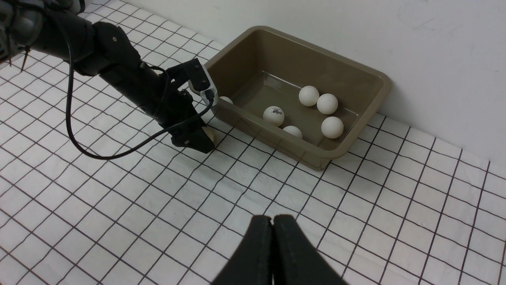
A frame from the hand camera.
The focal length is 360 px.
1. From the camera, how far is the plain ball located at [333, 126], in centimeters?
64.3 cm
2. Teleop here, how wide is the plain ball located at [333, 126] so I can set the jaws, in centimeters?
3.9 cm
